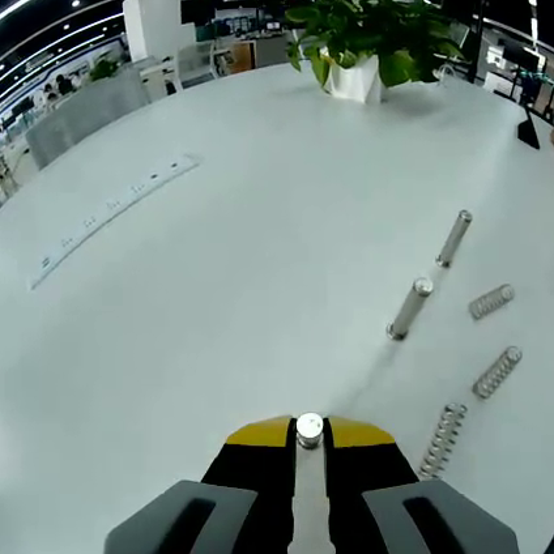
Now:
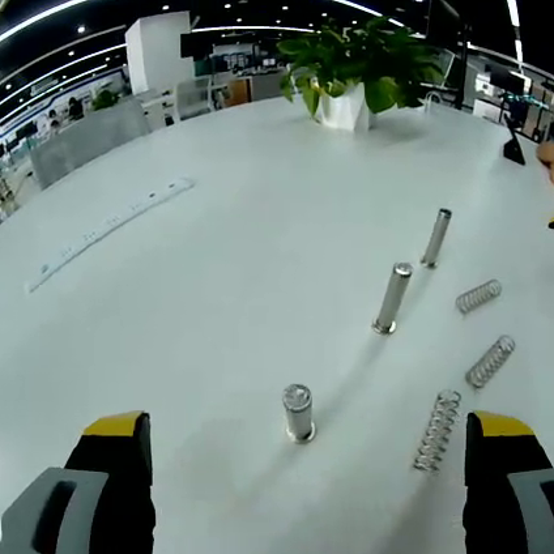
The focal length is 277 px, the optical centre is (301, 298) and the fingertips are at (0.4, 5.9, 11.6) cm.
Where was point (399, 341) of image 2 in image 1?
[411, 348]
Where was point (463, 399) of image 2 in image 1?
[468, 411]
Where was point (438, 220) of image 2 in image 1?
[457, 222]
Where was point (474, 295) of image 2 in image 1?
[487, 301]
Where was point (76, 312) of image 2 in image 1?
[80, 310]
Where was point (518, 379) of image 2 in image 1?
[522, 390]
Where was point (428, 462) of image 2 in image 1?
[431, 471]
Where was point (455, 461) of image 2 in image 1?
[455, 471]
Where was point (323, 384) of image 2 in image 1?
[335, 392]
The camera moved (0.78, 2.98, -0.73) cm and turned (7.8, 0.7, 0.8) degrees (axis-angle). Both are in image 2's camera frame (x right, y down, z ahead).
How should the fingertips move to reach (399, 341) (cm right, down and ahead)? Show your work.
Same point in image 1: (411, 348)
Lens distortion: small
Corrected for the turn = (411, 348) rotated by (-7.8, -0.7, -0.8) degrees = (412, 386)
Disparity in y = 386 - 341 = 45 px
Pixels from centre = 386 - 298 = 88 px
Depth = (focal length × move down - pixels from centre × move ahead) / disparity = (277 × 2.98 - 88 × (-0.73)) / 45 = (825.46 - (-64.24)) / 45 = 889.7 / 45 = 19.8 cm
Right of the camera ≈ 7.4 cm
Down from the camera ≈ 3.3 cm
Offset = (right, down, depth) - fingertips = (7.4, 3.3, 19.8) - (0.4, 5.9, 11.6) = (7.0, -2.6, 8.2) cm
Between the fingers? no
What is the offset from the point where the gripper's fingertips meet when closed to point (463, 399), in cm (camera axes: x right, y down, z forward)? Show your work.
Same point in image 1: (468, 411)
Lens distortion: too large to triangulate
Depth by eye ≈ 15.6 cm
Right of the camera ≈ 11.0 cm
Down from the camera ≈ 6.9 cm
Offset = (right, down, depth) - fingertips = (11.0, 6.9, 15.6) - (0.4, 5.9, 11.6) = (10.6, 1.0, 4.0) cm
Between the fingers? no
